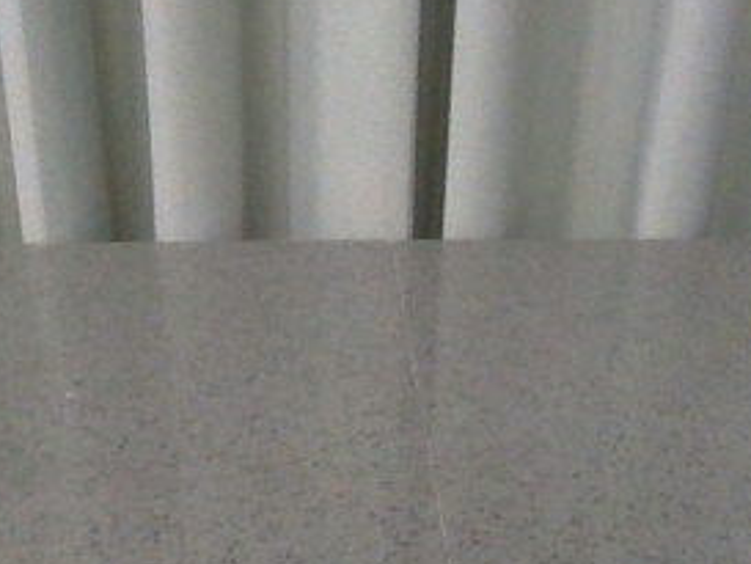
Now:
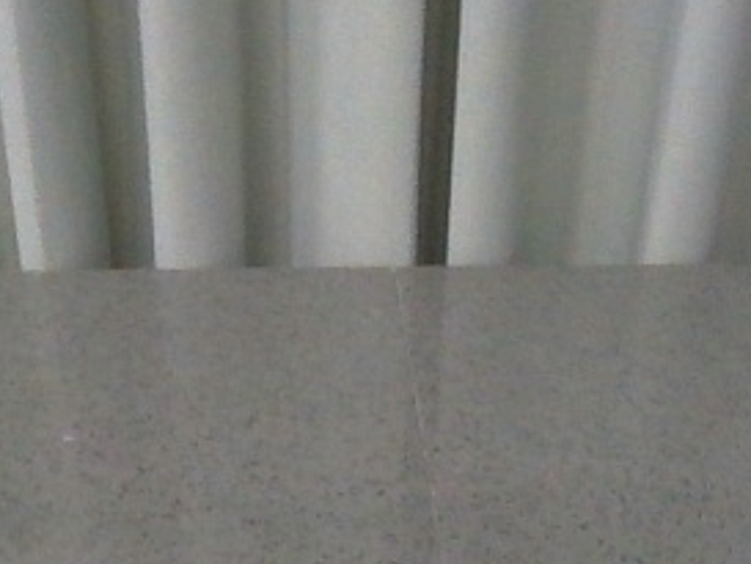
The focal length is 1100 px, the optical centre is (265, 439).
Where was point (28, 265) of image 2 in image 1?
[31, 238]
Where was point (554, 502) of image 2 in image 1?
[547, 453]
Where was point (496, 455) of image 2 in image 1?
[491, 411]
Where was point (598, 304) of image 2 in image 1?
[591, 275]
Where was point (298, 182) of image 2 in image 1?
[296, 160]
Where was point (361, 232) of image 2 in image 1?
[358, 207]
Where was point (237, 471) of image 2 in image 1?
[237, 425]
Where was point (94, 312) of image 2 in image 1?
[96, 282]
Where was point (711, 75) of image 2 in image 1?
[702, 53]
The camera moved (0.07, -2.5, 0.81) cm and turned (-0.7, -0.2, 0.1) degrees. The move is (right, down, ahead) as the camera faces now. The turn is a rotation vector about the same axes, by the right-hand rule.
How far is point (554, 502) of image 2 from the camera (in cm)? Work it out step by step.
Match in image 1: (547, 453)
Lens distortion: small
Corrected for the turn = (547, 453) rotated by (0.7, 0.2, -0.1) degrees = (551, 439)
Disparity in y = 439 - 502 = -63 px
Pixels from centre = 439 - 439 = 0 px
Depth = (focal length × move down - pixels from centre × move ahead) / disparity = (1100 × (-2.5) - 0 × 0.81) / (-63) = (-2750 - 0) / (-63) = -2750 / (-63) = 43.7 cm
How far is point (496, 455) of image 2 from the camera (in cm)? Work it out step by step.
Match in image 1: (491, 411)
Lens distortion: small
Corrected for the turn = (491, 411) rotated by (0.7, 0.2, -0.1) degrees = (495, 397)
Disparity in y = 397 - 455 = -58 px
Pixels from centre = 397 - 439 = -42 px
Depth = (focal length × move down - pixels from centre × move ahead) / disparity = (1100 × (-2.5) - (-42) × 0.81) / (-58) = (-2750 - (-34.02)) / (-58) = -2715.98 / (-58) = 46.8 cm
